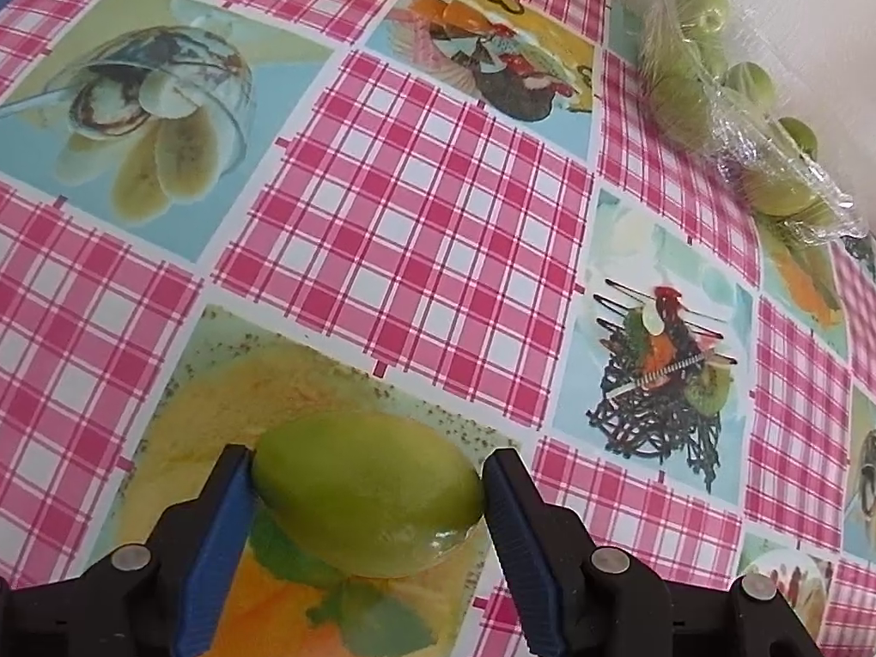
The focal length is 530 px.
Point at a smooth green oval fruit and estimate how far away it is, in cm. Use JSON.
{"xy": [371, 494], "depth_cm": 10.3}
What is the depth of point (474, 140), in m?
0.206
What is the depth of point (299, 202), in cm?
17.8
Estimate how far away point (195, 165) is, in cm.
17.2
